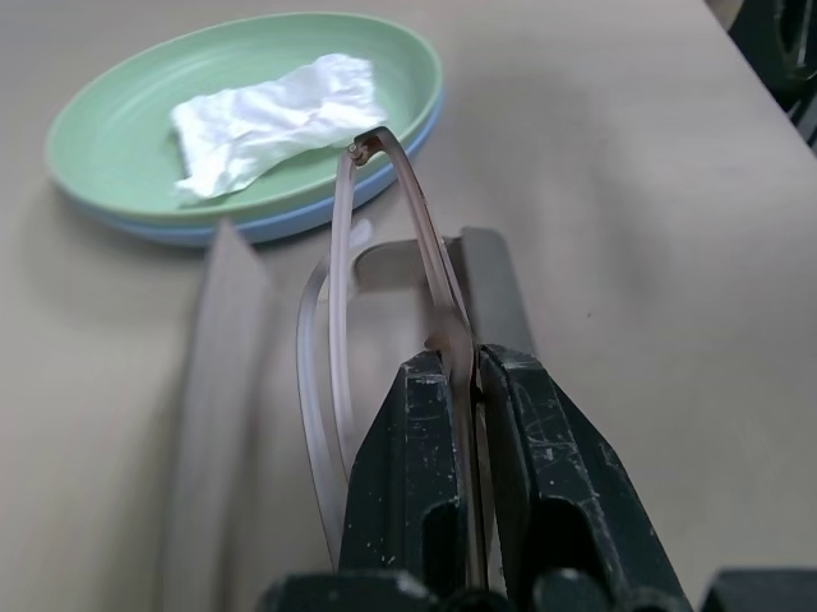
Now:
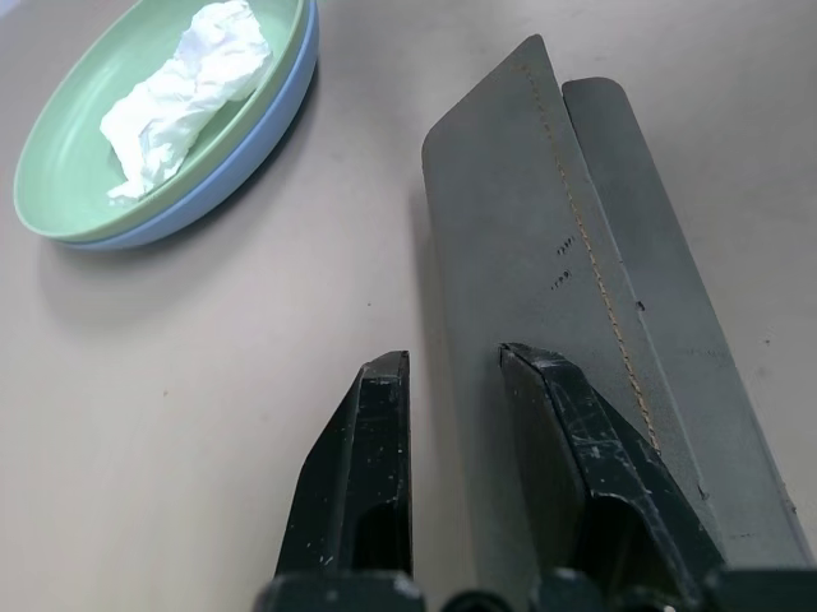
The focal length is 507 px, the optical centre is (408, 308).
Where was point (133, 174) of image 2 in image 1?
[206, 174]
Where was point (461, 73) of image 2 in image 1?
[562, 209]
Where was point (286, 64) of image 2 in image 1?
[412, 137]
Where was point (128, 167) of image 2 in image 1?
[199, 165]
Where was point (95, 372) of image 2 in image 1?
[72, 362]
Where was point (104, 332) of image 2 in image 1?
[98, 320]
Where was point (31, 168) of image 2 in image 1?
[76, 120]
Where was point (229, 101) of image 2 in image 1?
[331, 144]
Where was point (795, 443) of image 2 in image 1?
out of view
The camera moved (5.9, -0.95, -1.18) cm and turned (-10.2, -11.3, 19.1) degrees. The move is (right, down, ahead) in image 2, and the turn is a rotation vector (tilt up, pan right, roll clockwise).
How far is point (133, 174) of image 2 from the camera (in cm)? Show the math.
Same point in image 1: (206, 174)
Lens distortion: small
With the camera's turn undone = (206, 174) rotated by (10.2, 11.3, -19.1) degrees = (260, 144)
Disparity in x = 260 - 133 = 127 px
Pixels from centre = 260 - 408 = -148 px
Depth = (focal length × move right - pixels from centre × move ahead) / disparity = (507 × 5.9 - (-148) × (-1.18)) / 127 = (2991.3 - 174.64) / 127 = 2816.66 / 127 = 22.2 cm
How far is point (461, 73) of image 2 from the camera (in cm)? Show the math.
Same point in image 1: (562, 209)
Lens distortion: small
With the camera's turn undone = (562, 209) rotated by (10.2, 11.3, -19.1) degrees = (627, 29)
Disparity in x = 627 - 461 = 166 px
Pixels from centre = 627 - 408 = 219 px
Depth = (focal length × move right - pixels from centre × move ahead) / disparity = (507 × 5.9 - 219 × (-1.18)) / 166 = (2991.3 - (-258.42)) / 166 = 3249.72 / 166 = 19.6 cm
